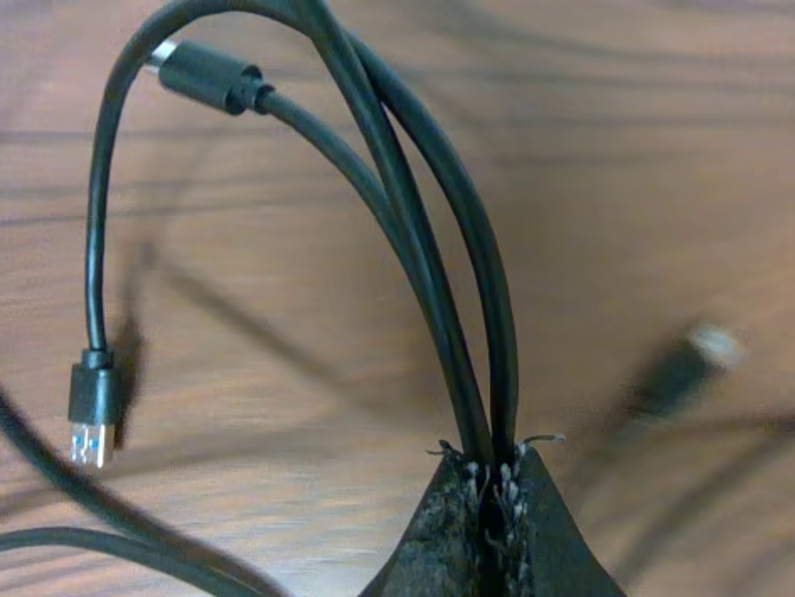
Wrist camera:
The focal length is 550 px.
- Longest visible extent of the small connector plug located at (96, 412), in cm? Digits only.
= 3.6
